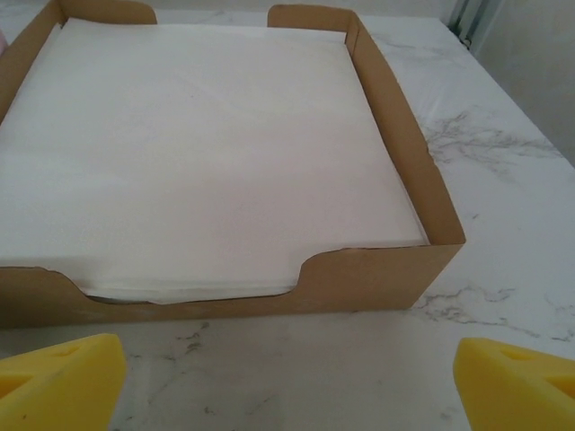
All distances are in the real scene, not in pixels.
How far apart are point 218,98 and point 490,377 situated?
0.182 m

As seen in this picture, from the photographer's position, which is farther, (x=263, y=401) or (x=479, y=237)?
(x=479, y=237)

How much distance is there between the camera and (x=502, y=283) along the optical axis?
7.55 inches

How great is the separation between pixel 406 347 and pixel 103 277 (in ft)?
0.440

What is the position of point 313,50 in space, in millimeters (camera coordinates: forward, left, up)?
(252, -18, 120)

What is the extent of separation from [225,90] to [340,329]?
0.147 meters

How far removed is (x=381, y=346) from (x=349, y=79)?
164mm

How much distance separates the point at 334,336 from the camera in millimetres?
165

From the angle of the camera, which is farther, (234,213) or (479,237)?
(479,237)

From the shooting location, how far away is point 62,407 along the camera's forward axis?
70 millimetres

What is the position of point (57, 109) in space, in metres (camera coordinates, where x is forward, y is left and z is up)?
(0.177, 0.116, 0.055)

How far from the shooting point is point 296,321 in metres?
0.168

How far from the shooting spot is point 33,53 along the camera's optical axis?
205 mm

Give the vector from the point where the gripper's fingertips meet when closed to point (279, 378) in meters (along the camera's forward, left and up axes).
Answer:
(0.058, 0.004, -0.033)

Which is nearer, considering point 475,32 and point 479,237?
point 479,237

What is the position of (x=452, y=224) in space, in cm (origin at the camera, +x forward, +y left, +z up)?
(14.2, -6.6, -0.2)

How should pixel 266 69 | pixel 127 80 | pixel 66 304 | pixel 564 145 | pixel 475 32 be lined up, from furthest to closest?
pixel 475 32, pixel 564 145, pixel 266 69, pixel 127 80, pixel 66 304

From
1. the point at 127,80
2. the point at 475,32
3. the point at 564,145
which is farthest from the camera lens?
the point at 475,32

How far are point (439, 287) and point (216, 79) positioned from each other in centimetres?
17.4

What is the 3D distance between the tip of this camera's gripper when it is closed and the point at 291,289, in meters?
0.054

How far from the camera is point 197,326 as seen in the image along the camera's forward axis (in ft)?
0.531

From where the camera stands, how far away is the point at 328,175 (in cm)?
17.0

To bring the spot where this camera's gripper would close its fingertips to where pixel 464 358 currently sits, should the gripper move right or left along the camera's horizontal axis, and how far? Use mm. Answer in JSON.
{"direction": "right", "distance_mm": 44}

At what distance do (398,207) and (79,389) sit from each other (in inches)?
5.33

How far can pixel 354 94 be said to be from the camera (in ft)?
0.716

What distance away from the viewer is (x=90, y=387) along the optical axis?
0.261ft

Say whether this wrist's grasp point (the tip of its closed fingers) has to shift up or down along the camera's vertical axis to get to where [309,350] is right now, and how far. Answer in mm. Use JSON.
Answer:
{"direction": "down", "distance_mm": 24}
